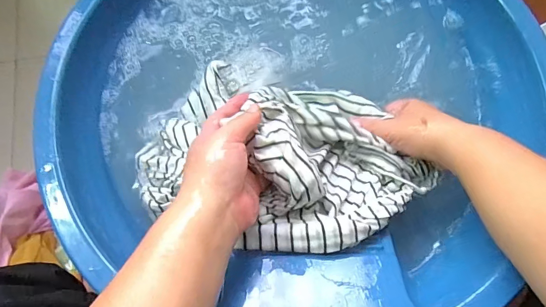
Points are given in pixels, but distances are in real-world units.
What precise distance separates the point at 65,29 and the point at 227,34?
0.168 metres

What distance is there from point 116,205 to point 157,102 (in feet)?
0.387

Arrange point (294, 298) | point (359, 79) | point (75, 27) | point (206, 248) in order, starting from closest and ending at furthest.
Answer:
point (206, 248), point (294, 298), point (75, 27), point (359, 79)

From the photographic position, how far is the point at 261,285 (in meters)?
0.321

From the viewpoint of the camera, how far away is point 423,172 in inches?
15.60

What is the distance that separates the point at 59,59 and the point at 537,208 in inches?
16.86

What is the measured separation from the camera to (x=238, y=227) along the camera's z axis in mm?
284

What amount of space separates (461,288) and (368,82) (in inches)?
9.25

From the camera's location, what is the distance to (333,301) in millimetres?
309

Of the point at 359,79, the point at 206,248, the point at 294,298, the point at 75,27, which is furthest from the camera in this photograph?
the point at 359,79

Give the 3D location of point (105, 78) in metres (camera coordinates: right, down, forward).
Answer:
(-0.183, -0.082, 0.418)

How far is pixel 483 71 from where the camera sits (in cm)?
41.6

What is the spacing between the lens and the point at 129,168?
1.300 feet

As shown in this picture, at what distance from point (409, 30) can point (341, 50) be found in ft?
0.275

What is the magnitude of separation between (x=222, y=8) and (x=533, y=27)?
0.327m

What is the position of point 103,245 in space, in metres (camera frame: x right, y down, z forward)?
(-0.143, 0.078, 0.322)

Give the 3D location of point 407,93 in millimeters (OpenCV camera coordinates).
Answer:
(151, -67, 428)

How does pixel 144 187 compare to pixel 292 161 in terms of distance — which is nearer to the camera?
pixel 292 161

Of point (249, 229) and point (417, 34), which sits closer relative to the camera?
point (249, 229)

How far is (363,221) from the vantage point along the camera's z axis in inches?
13.12

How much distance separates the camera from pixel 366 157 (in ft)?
1.273

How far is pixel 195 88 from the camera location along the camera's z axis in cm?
42.0

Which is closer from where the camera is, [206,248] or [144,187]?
[206,248]
